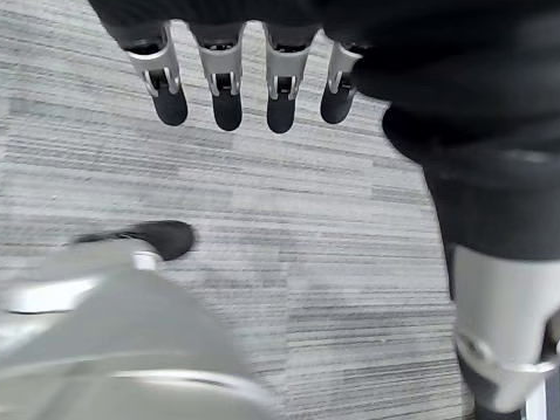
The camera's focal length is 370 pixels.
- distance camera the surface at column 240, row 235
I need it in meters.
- About 0.657 m.
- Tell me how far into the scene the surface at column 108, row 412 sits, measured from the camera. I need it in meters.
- 0.104 m, roughly.
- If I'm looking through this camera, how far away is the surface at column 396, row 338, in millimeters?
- Its depth is about 773 mm.
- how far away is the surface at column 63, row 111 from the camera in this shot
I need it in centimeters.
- Approximately 56.4 cm.
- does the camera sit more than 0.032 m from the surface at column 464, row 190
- yes
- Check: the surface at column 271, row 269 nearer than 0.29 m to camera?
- no
